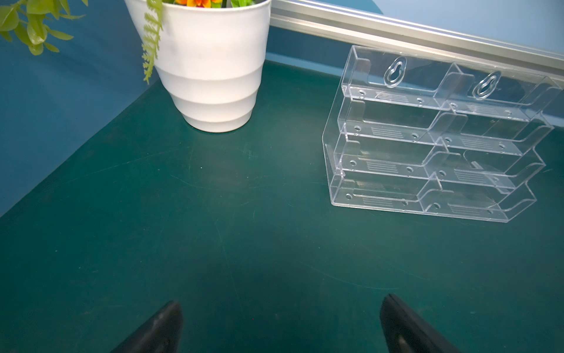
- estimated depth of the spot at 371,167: 19.7 cm
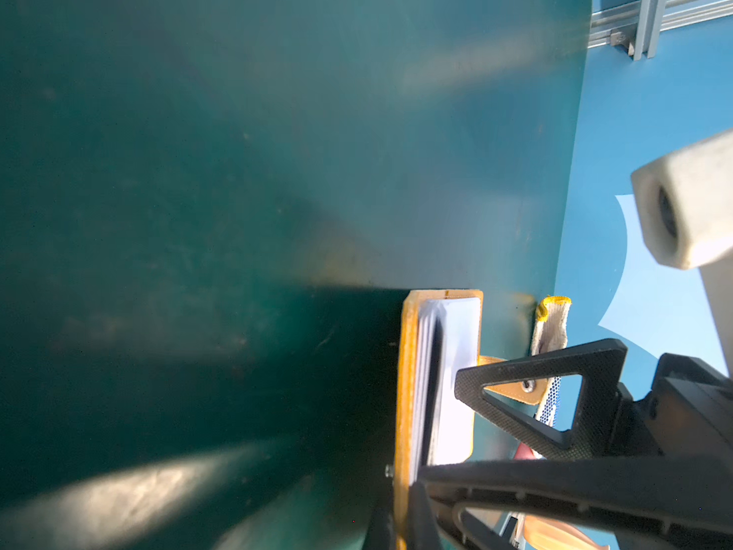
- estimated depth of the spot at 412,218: 14.1 cm
